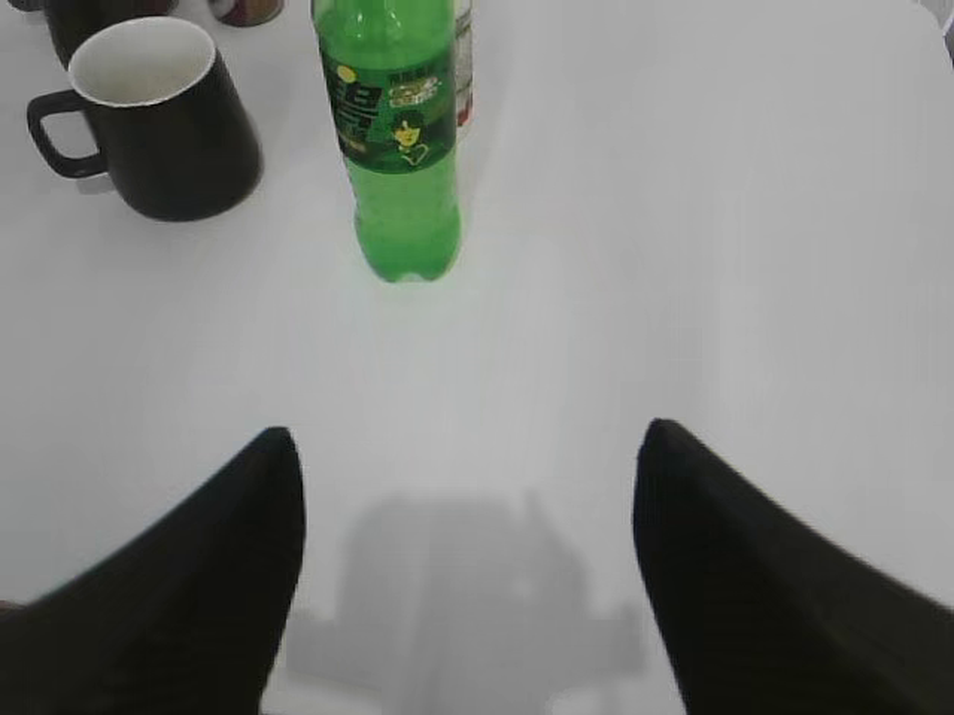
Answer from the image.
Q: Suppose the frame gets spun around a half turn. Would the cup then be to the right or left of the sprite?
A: right
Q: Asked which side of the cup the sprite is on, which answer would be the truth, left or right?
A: right
